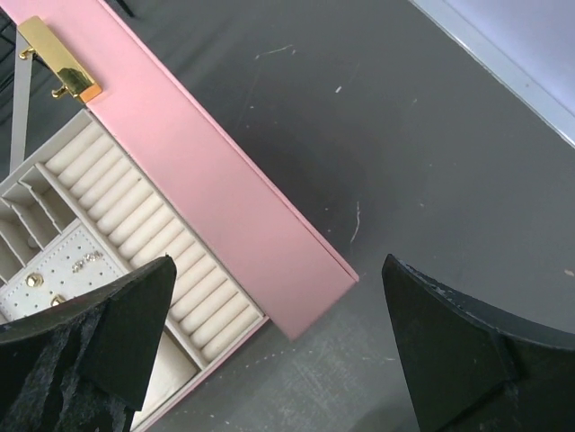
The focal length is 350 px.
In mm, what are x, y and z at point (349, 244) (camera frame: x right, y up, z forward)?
(60, -25, 344)

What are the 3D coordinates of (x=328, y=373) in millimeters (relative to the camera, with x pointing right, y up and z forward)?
(39, -148, 335)

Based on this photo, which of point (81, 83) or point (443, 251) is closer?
point (81, 83)

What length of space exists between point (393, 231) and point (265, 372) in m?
0.184

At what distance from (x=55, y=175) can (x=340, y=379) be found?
31.5 centimetres

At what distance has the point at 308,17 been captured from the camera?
14.42 inches

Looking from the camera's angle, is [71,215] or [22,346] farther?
[71,215]

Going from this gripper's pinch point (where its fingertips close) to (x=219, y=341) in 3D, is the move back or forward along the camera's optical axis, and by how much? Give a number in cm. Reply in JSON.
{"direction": "forward", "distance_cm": 12.8}

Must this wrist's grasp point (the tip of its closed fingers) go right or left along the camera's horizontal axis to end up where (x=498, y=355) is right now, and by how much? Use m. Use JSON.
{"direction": "right", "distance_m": 0.047}

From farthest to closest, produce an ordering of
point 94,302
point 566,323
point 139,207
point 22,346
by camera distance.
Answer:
point 566,323 → point 139,207 → point 94,302 → point 22,346

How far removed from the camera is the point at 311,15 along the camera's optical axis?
0.366 metres

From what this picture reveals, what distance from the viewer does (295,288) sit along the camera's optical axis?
0.103 meters

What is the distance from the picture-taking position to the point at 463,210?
1.111 feet

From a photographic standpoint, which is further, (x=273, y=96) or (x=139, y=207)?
(x=273, y=96)

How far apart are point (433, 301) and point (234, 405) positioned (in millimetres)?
299

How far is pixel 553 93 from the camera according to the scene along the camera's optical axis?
346 mm

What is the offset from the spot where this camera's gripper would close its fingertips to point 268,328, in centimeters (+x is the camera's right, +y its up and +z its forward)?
(-1.5, -8.7, 19.4)

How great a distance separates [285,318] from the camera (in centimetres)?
10.1

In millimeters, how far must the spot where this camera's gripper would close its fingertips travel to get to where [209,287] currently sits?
150

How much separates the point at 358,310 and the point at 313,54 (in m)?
0.262

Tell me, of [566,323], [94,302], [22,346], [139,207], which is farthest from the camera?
[566,323]

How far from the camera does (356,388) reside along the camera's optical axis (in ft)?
1.091

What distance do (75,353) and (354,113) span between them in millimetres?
328

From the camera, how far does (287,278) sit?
0.340 ft

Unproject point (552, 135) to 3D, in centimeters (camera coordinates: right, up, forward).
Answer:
(25.7, 8.1, 33.7)

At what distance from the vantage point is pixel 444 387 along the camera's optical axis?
0.096m

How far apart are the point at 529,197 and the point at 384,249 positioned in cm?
14.8
